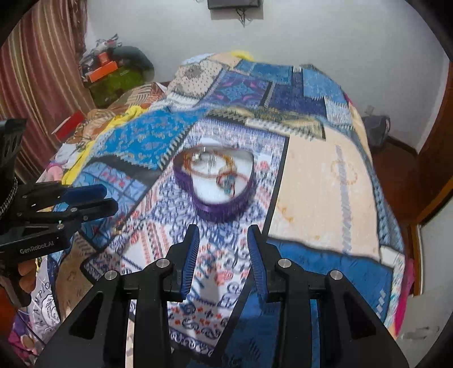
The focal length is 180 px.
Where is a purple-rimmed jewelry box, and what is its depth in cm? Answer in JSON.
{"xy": [216, 212], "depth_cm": 17.8}
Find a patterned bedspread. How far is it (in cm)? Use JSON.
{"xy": [318, 202], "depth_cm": 20.5}
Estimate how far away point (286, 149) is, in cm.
27.0
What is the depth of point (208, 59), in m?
0.625
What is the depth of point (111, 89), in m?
1.202
